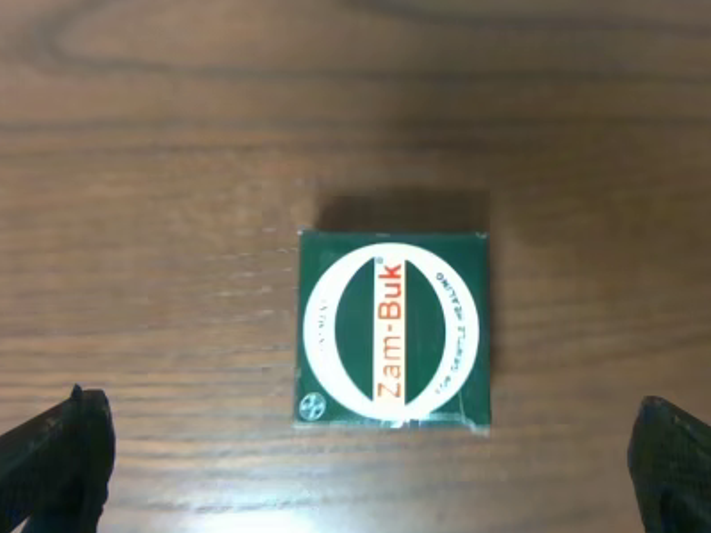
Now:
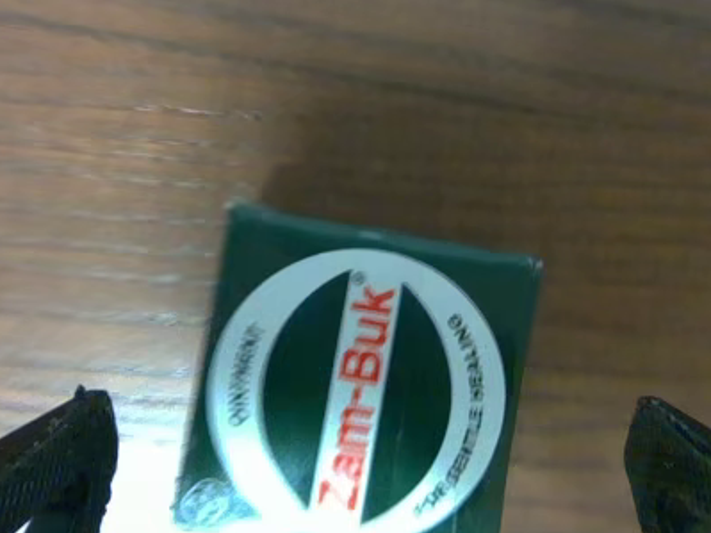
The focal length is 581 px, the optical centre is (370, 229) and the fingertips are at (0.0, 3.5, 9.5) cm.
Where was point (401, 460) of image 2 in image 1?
[422, 363]
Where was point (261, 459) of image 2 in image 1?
[340, 375]
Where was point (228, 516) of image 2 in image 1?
[327, 412]
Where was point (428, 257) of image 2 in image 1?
[418, 242]
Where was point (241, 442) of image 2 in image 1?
[327, 367]
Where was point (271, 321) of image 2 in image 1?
[334, 294]
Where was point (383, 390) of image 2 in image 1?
[404, 323]
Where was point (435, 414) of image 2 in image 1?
[437, 332]
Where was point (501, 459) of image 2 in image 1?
[481, 354]
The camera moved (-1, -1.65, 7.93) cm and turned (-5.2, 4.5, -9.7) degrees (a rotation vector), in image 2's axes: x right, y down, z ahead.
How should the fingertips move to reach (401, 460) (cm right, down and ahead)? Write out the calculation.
Match in image 1: (422, 363)
Lens distortion: small
Corrected for the turn = (422, 363) rotated by (5.2, -4.5, 9.7) degrees = (357, 311)
Disparity in y = 311 − 460 = -149 px
Pixels from centre = 311 − 229 = 82 px
Depth = (focal length × move down − pixels from centre × move ahead) ÷ disparity = (581 × (-1.65) − 82 × 7.93) ÷ (-149) = (-958.65 − 650.26) ÷ (-149) = -1608.91 ÷ (-149) = 10.8 cm
Right of the camera = (x − centre x) × depth ÷ focal length = (401 − 370) × 10.8 ÷ 581 = 0.6 cm
Down from the camera = (y − centre y) × depth ÷ focal length = (460 − 229) × 10.8 ÷ 581 = 4.3 cm
From the fingertips = (right, down, depth) − fingertips = (0.6, 4.3, 10.8) − (0.0, 3.5, 9.5) = (0.6, 0.8, 1.3) cm
Between the fingers? maybe
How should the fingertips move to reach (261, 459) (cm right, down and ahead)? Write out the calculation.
Match in image 1: (340, 375)
Lens distortion: small
Corrected for the turn = (340, 375) rotated by (5.2, -4.5, 9.7) degrees = (275, 310)
Disparity in y = 310 − 459 = -149 px
Pixels from centre = 310 − 229 = 81 px
Depth = (focal length × move down − pixels from centre × move ahead) ÷ disparity = (581 × (-1.65) − 81 × 7.93) ÷ (-149) = (-958.65 − 642.33) ÷ (-149) = -1600.98 ÷ (-149) = 10.7 cm
Right of the camera = (x − centre x) × depth ÷ focal length = (261 − 370) × 10.7 ÷ 581 = -2.0 cm
Down from the camera = (y − centre y) × depth ÷ focal length = (459 − 229) × 10.7 ÷ 581 = 4.2 cm
From the fingertips = (right, down, depth) − fingertips = (-2.0, 4.2, 10.7) − (0.0, 3.5, 9.5) = (-2.0, 0.7, 1.2) cm
Between the fingers? maybe
